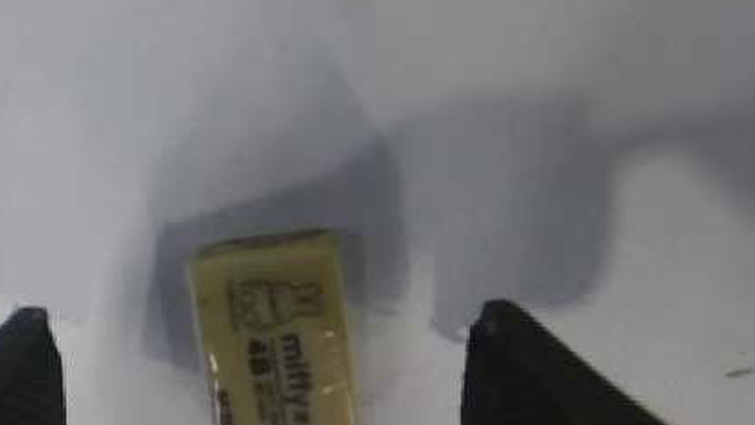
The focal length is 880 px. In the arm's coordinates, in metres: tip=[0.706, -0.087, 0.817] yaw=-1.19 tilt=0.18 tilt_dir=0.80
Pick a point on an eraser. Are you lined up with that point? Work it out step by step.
Eraser: pixel (278, 346)
Going straight down, the gripper lands at: (258, 325)
Offset right in the image ≈ 0.003 m
Offset up in the image ≈ -0.003 m
Image right, in the arm's axes = (cos(yaw), sin(yaw)) = (cos(-1.19), sin(-1.19)) = (0.372, -0.928)
Image up, in the arm's axes = (-sin(yaw), cos(yaw)) = (0.928, 0.372)
Move = offset right × image right + offset up × image up = 0.003 × (0.372, -0.928) + (-0.003) × (0.928, 0.372) = (-0.002, -0.004) m
Target = tip + move = (0.706, -0.087) + (-0.002, -0.004) = (0.704, -0.091) m
Length of the move = √((-0.002)² + (-0.004)²) = 0.004 m
Lined up (within 0.02 m)? 0.004 < 0.02, so yes
